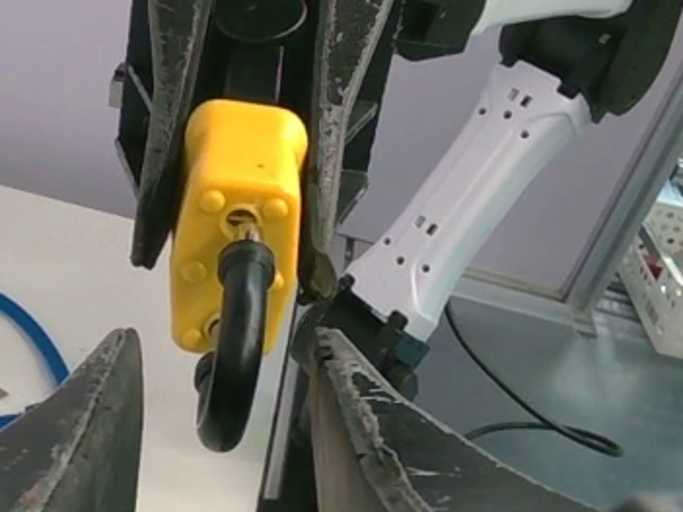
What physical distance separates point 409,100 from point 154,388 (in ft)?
1.233

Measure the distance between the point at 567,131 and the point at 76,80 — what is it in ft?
1.664

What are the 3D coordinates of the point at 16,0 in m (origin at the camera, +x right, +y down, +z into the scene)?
(-0.323, -0.254, 0.794)

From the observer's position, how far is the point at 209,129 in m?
0.177

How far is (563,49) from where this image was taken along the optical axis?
0.541 m

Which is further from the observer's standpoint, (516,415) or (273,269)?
(516,415)

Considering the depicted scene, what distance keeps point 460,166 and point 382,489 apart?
501 mm

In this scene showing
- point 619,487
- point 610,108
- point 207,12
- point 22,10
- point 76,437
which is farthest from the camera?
point 22,10

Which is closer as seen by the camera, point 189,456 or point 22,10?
point 189,456

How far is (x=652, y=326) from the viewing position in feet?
2.967

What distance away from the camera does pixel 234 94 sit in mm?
190

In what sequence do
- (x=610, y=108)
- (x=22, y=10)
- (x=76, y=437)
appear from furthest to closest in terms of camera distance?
(x=22, y=10) → (x=610, y=108) → (x=76, y=437)

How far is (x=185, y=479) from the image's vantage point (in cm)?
60.6

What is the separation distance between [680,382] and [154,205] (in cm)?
79.4

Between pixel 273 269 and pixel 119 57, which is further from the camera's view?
pixel 119 57

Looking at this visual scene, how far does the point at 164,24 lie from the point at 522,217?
0.737 metres

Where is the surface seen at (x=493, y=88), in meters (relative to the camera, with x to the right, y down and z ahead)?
(0.099, -0.112, 0.575)

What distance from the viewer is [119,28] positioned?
0.807 meters

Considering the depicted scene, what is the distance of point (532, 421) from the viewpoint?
76.5 centimetres

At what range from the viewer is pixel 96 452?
0.095 metres

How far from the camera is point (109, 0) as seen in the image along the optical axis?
2.609 ft

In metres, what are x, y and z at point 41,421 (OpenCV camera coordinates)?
(-0.036, 0.020, 0.097)

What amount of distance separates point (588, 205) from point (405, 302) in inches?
15.52
